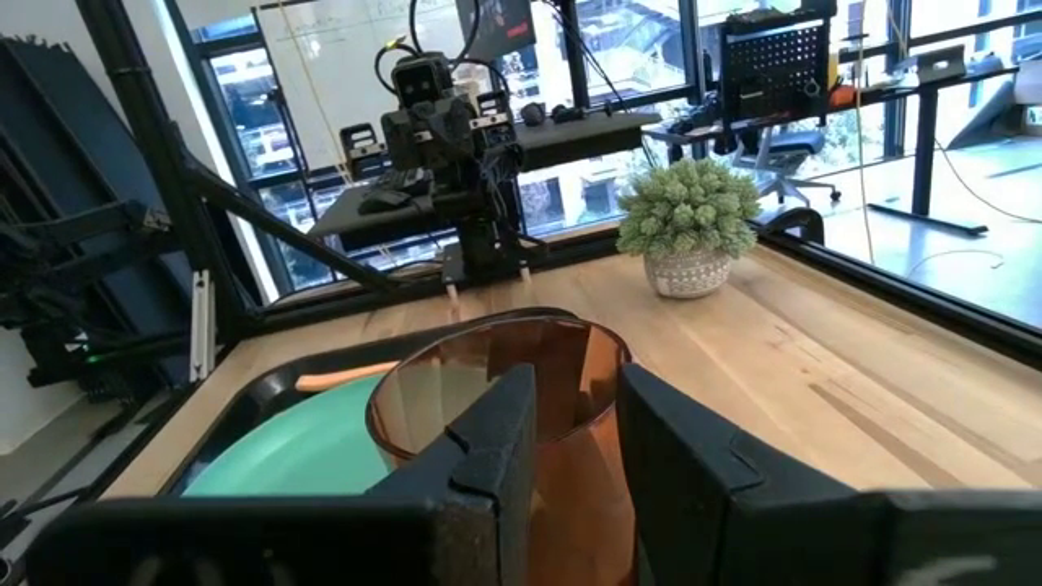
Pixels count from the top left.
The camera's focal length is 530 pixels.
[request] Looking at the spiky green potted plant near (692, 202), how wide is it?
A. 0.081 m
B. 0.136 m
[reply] B. 0.136 m
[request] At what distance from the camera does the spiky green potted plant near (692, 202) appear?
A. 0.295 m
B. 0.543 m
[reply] B. 0.543 m
